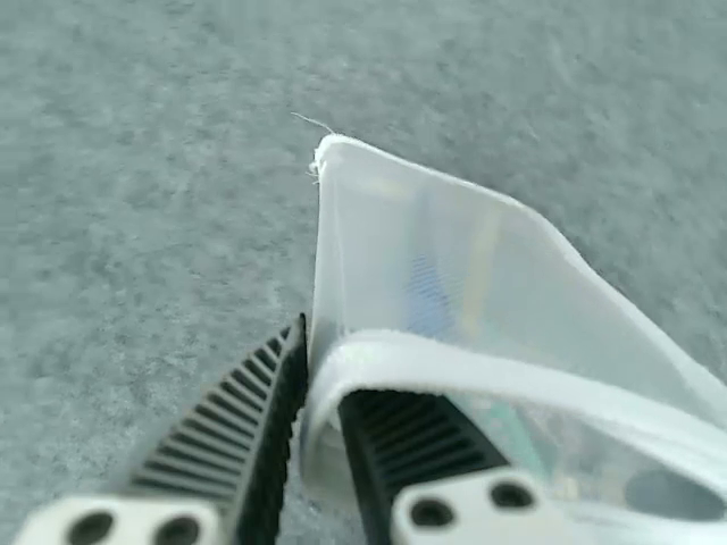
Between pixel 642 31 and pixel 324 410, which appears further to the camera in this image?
pixel 642 31

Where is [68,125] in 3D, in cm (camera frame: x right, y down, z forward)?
(-15.0, -7.7, 26.3)

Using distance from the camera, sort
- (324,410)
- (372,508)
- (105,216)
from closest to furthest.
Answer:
(372,508)
(324,410)
(105,216)

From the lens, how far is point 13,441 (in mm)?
241

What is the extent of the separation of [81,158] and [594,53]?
286 millimetres

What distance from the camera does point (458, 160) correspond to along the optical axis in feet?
0.926

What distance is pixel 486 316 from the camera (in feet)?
0.873

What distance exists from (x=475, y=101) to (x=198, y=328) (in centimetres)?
19.4

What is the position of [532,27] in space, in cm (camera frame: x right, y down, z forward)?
(9.7, -14.2, 29.4)

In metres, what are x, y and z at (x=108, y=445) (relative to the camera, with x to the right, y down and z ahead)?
(-0.121, 0.081, 0.246)

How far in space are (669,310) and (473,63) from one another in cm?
17.5

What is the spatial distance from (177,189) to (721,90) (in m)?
0.314

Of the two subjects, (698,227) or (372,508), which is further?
(698,227)

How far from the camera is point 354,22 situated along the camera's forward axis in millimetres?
286

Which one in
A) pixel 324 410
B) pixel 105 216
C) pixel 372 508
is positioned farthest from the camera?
pixel 105 216

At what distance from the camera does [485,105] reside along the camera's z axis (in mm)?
288

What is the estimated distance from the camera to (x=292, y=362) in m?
0.115

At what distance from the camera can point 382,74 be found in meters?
0.284

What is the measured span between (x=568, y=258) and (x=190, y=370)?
209 mm

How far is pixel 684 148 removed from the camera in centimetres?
29.4

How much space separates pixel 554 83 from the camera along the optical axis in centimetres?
29.2

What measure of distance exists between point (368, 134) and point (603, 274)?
15.0cm

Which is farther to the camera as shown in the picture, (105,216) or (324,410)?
(105,216)
